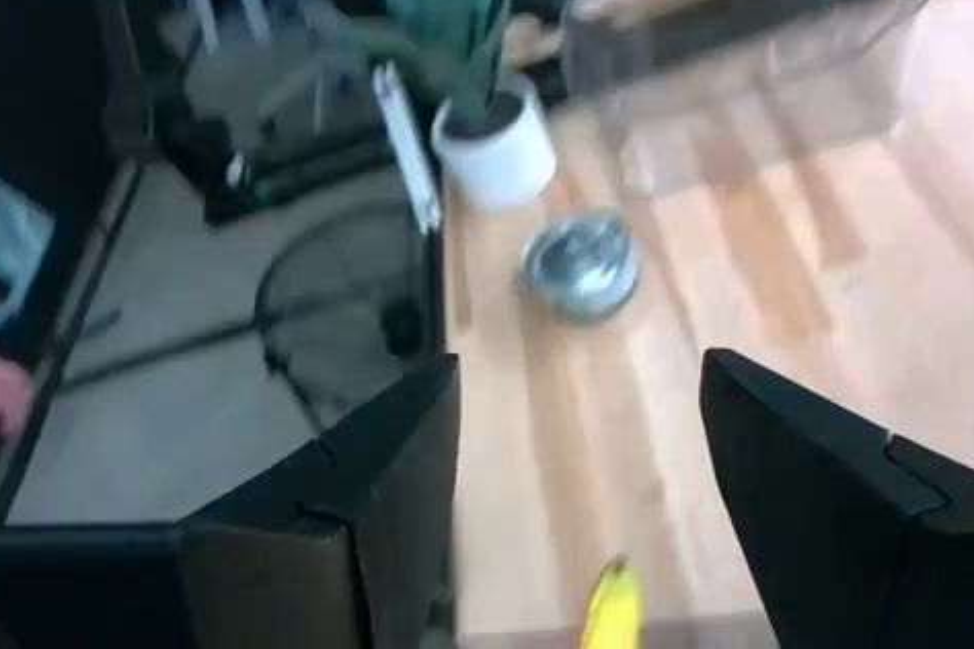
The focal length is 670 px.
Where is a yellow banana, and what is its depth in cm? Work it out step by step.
Pixel: (613, 619)
Edge pixels: (590, 602), (642, 602)
Size in the image = 642 - 590 = 52 px
True size ~ 2.2 cm
Distance = focal length * true size / size in the image = 670 * 2.2 / 52 = 28.3 cm
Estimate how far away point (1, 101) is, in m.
2.091
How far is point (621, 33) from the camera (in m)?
0.625
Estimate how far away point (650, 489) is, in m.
0.407
